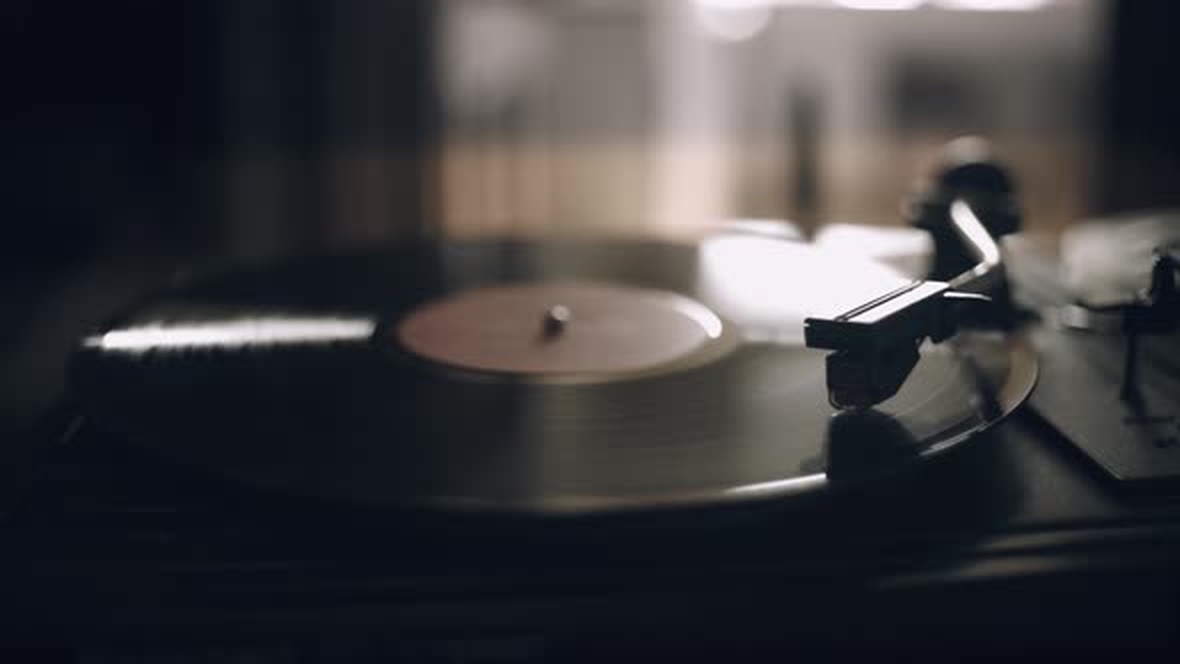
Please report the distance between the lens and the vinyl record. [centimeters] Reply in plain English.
The depth is 55.6 cm.
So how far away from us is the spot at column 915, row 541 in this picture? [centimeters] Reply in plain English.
The camera is 46.7 cm from the spot at column 915, row 541.
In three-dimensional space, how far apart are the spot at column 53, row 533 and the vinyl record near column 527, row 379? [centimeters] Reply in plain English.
It's about 15.5 cm.
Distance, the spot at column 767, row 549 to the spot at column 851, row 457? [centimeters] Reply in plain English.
My estimate is 3.7 cm.
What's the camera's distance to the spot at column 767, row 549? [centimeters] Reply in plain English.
Roughly 46.5 cm.
